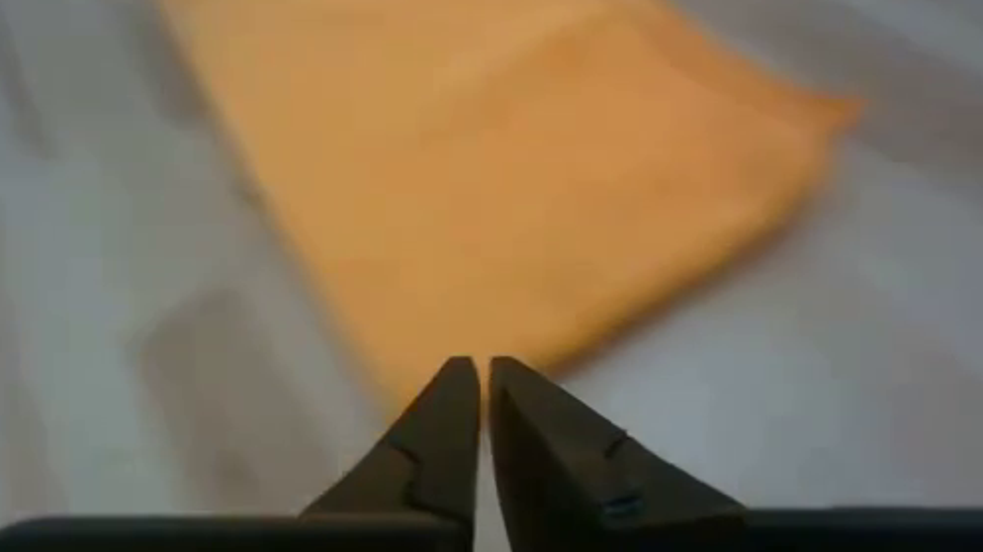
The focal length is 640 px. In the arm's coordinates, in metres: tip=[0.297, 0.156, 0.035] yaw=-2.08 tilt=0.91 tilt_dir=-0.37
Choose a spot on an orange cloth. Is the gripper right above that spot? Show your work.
Orange cloth: at (521, 153)
Going straight down, the gripper lands at: (501, 461)
Error right in the image ≈ 0.012 m
Error up in the image ≈ 0.097 m
Image right, in the arm's axes = (cos(yaw), sin(yaw)) = (cos(-2.08), sin(-2.08)) = (-0.487, -0.873)
Image up, in the arm's axes = (-sin(yaw), cos(yaw)) = (0.873, -0.487)
Move = error right · image right + error up · image up = 0.012 · (-0.487, -0.873) + 0.097 · (0.873, -0.487) = (0.079, -0.058) m
Goal = tip + move = (0.297, 0.156) + (0.079, -0.058) = (0.376, 0.098) m
Distance to move = √(0.079² + (-0.058)²) = 0.098 m
Lined up (within 0.02 m)? 0.098 ≥ 0.02, so no
